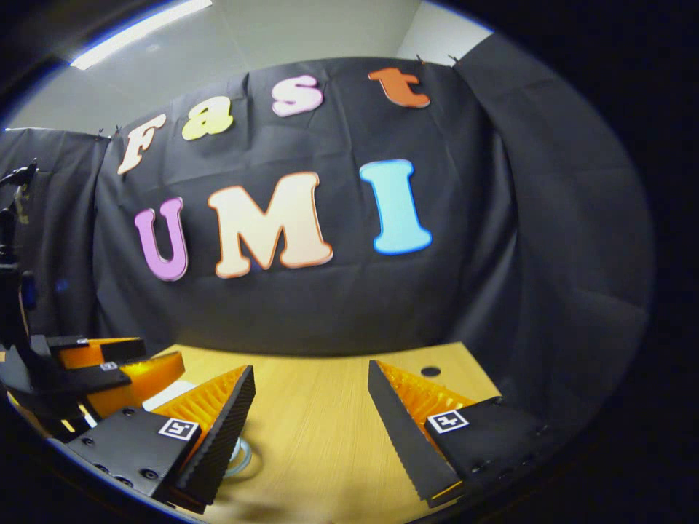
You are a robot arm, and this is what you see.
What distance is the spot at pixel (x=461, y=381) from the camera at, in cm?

50.1cm

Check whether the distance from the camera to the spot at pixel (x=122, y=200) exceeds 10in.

yep

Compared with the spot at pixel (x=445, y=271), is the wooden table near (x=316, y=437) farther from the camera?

nope

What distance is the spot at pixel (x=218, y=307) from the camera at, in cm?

68.4cm

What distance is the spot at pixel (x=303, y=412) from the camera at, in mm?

435mm

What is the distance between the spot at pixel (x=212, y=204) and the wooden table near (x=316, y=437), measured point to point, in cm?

82.0cm

